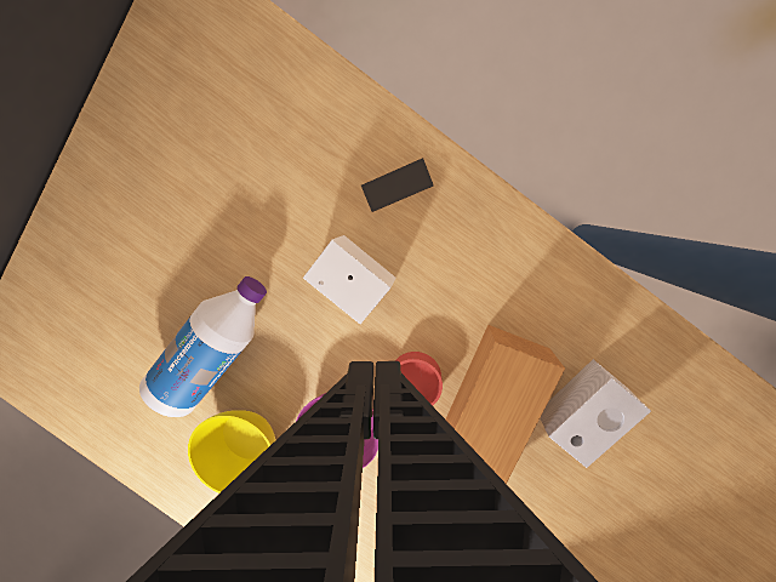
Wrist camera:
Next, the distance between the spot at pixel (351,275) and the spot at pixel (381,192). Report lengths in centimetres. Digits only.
10.0
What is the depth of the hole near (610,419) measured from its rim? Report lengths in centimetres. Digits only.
0.6
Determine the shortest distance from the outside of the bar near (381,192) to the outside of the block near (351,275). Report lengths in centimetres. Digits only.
4.1
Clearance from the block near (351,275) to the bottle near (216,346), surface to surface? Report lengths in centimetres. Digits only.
5.7
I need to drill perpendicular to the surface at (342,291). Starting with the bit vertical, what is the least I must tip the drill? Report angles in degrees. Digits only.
0
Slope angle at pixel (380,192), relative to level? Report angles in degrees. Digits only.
0
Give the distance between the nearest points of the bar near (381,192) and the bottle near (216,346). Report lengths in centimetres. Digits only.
15.0
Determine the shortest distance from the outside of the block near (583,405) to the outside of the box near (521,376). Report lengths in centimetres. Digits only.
2.0
